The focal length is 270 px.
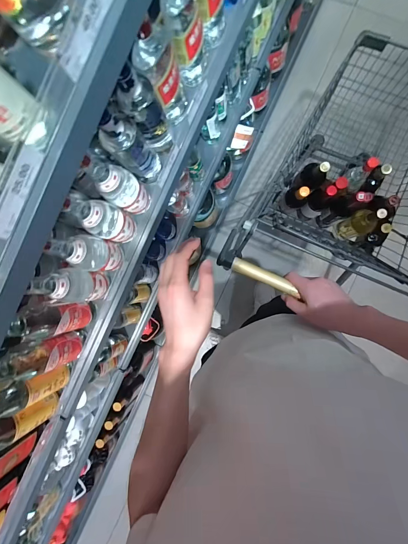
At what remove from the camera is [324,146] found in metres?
1.064

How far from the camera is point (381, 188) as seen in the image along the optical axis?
38.54 inches

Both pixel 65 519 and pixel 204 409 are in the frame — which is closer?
pixel 204 409

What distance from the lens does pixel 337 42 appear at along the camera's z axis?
53.25 inches

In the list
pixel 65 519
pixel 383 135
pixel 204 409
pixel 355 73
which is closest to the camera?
pixel 204 409

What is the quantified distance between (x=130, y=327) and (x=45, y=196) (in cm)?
74.5

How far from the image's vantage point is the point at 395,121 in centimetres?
94.2

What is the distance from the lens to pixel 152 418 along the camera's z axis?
37.9 centimetres

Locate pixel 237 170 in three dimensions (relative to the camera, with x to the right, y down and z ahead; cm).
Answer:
(15.8, -48.0, 128.9)

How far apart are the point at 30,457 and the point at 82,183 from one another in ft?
2.081

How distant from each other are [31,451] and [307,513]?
2.224 feet

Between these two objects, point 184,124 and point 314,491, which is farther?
point 184,124

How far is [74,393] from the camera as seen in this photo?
666 mm

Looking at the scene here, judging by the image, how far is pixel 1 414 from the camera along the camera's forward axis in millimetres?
499

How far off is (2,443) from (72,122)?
1.940 feet

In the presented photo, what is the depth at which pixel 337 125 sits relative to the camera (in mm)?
1003

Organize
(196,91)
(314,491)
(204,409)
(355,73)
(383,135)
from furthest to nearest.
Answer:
(383,135) → (355,73) → (196,91) → (204,409) → (314,491)

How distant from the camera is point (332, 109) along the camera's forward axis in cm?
98.1

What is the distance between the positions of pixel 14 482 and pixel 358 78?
1471 mm

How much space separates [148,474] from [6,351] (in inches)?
13.06

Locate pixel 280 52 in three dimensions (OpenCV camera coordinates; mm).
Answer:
(323, -924, 1141)

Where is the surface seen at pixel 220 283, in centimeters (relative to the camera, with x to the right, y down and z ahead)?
(9.1, 5.9, 145.1)

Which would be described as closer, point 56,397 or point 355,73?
point 56,397
